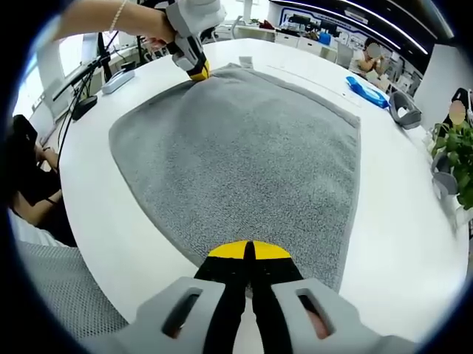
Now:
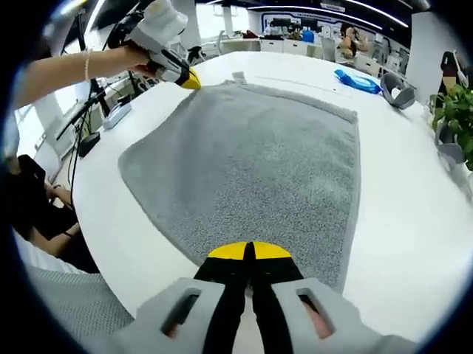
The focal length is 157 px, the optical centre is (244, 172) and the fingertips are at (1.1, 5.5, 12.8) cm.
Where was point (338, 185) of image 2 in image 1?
[340, 186]
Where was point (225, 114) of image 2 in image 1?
[230, 97]
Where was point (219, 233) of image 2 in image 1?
[216, 225]
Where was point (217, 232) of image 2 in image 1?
[214, 224]
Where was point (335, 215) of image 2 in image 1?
[335, 217]
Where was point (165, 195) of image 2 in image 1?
[158, 176]
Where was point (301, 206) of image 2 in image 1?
[304, 203]
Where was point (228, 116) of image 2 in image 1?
[233, 99]
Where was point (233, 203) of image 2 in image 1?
[233, 192]
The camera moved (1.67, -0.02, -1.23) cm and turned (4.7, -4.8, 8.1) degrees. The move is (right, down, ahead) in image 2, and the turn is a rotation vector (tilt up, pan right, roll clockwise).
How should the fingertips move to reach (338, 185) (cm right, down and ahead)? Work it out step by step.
In image 1: (340, 186)
Lens distortion: too large to triangulate
Estimated depth ≈ 16.1 cm
Right of the camera ≈ 11.1 cm
Down from the camera ≈ 1.6 cm
From the fingertips = (right, down, depth) - fingertips = (11.1, 1.6, 16.1) - (1.1, 5.5, 12.8) = (10.0, -3.9, 3.3) cm
Between the fingers? no
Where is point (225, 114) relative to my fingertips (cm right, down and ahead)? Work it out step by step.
In image 1: (230, 97)
Lens distortion: small
With the camera's turn undone = (230, 97) rotated by (-4.7, 4.8, -8.1) degrees = (234, 114)
Parallax in x = 234 - 225 = 9 px, too small to triangulate
Estimated depth ≈ 27.5 cm
Right of the camera ≈ -3.6 cm
Down from the camera ≈ -10.7 cm
From the fingertips = (right, down, depth) - fingertips = (-3.6, -10.7, 27.5) - (1.1, 5.5, 12.8) = (-4.7, -16.2, 14.7) cm
Between the fingers? no
